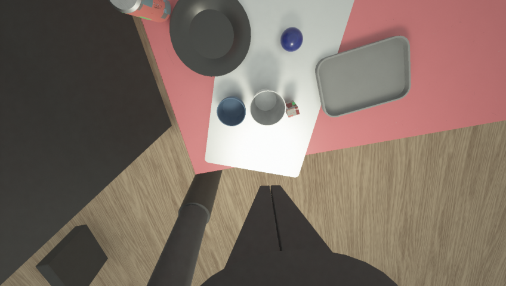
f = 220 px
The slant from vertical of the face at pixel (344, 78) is 90°.
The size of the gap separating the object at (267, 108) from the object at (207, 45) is 6.7cm.
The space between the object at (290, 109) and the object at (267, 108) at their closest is 0.8cm.
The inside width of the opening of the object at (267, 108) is 6.8cm.
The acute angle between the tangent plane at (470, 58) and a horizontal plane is 0°.
